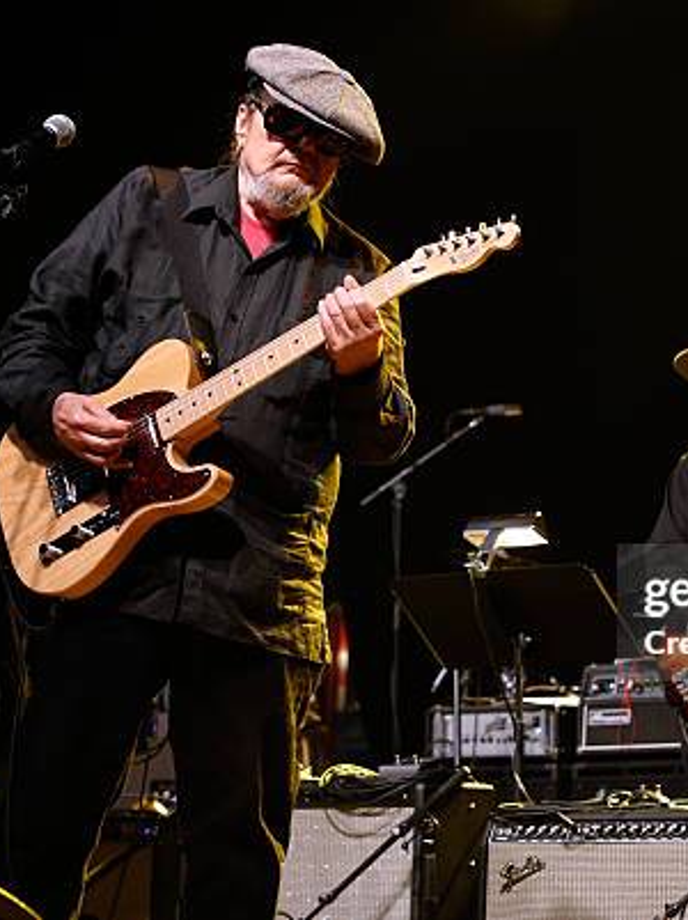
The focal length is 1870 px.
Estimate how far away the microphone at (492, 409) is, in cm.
881.2
